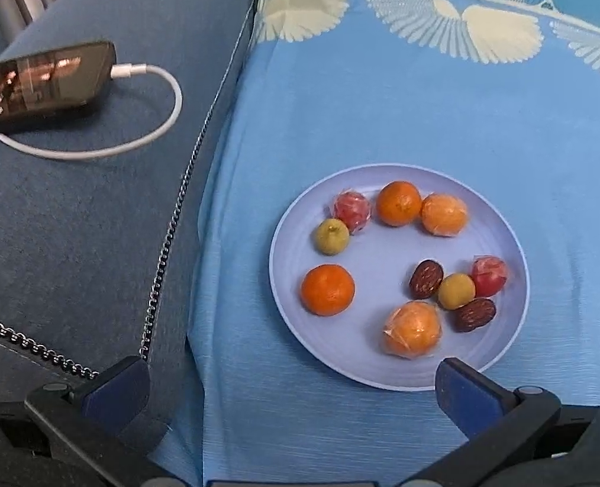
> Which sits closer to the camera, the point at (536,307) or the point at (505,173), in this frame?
point at (536,307)
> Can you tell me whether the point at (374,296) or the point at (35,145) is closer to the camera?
point at (35,145)
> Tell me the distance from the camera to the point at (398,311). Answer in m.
0.282
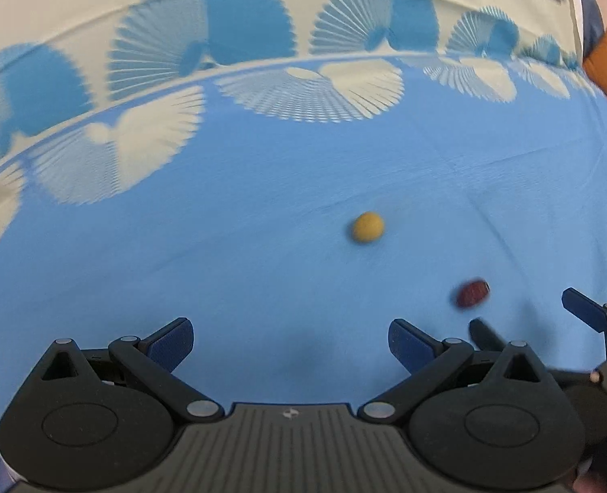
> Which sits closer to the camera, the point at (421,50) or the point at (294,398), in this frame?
point at (294,398)
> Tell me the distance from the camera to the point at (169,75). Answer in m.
0.331
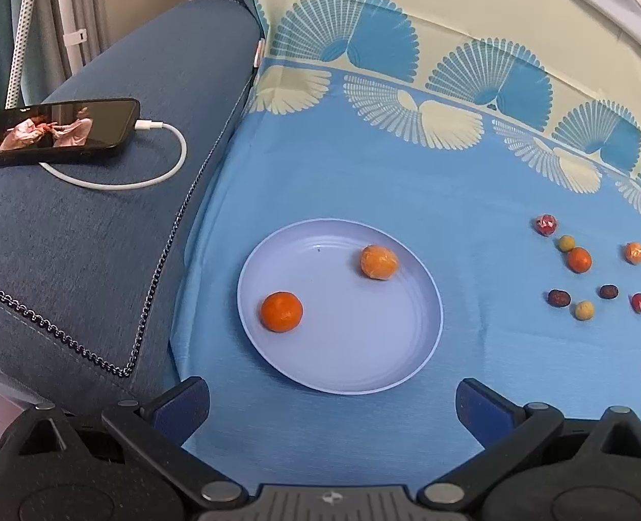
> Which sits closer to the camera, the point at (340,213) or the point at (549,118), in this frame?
point at (340,213)
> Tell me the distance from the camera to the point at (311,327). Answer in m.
0.353
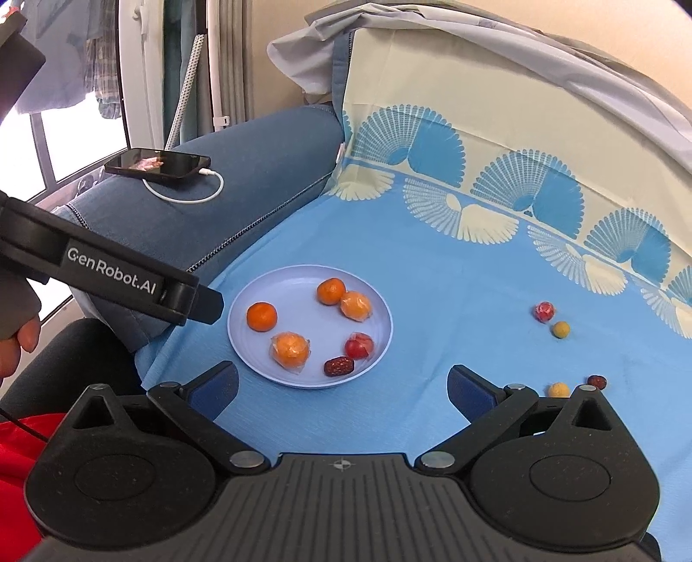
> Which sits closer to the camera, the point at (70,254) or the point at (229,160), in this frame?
point at (70,254)
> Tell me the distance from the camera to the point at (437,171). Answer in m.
0.672
